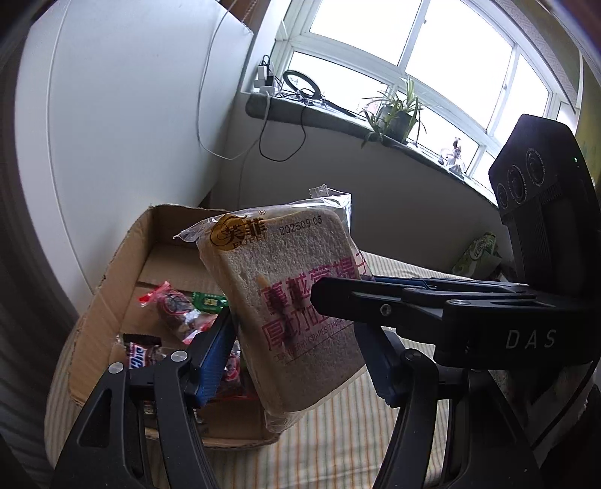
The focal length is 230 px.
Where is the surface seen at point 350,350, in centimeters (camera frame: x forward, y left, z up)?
(11.3, -2.9, -5.3)

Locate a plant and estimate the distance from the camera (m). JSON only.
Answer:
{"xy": [396, 109], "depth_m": 0.584}

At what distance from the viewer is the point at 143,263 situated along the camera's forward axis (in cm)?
24.7

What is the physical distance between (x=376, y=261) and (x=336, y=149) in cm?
41.8

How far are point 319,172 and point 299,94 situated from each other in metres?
0.660

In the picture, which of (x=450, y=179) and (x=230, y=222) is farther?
(x=450, y=179)

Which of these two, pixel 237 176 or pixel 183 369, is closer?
pixel 183 369

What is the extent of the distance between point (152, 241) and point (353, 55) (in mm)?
1441

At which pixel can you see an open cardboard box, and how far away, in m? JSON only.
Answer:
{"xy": [112, 285], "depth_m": 0.171}

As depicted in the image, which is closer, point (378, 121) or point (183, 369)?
point (183, 369)

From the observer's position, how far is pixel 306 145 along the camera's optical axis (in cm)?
66.1

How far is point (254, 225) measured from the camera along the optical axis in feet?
0.340

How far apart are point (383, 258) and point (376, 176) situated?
39.1cm

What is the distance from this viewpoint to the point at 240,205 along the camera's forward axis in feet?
2.557

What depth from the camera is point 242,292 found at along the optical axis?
95 mm

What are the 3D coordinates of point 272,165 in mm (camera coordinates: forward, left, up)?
(697, 73, 267)

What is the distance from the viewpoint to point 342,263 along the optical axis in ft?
0.390

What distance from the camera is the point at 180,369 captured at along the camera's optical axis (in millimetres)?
64

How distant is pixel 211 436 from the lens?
5.40 inches
